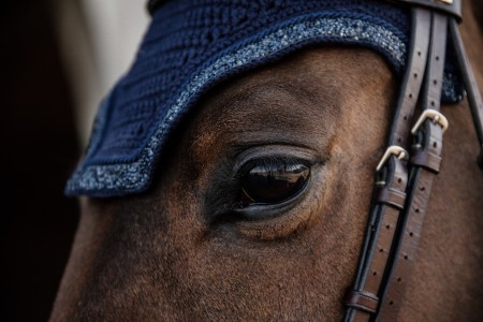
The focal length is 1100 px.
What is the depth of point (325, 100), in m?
0.662
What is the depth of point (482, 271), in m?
0.680
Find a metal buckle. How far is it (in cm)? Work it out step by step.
Pixel: (433, 117)
Edges: (412, 127), (445, 118)
Span in the image = √((445 − 412)² + (127 − 118)²) = 34 px
True span ≈ 2.1 cm
Distance from the camera = focal length × true span ÷ span in the image = 1100 × 2.1 ÷ 34 = 67.9 cm
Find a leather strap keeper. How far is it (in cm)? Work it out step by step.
Pixel: (362, 301)
Edges: (346, 296), (378, 305)
Span in the image = √((378 − 346)² + (305 − 296)²) = 33 px
True span ≈ 1.9 cm
Distance from the camera = focal length × true span ÷ span in the image = 1100 × 1.9 ÷ 33 = 63.3 cm
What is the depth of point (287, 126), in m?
0.645
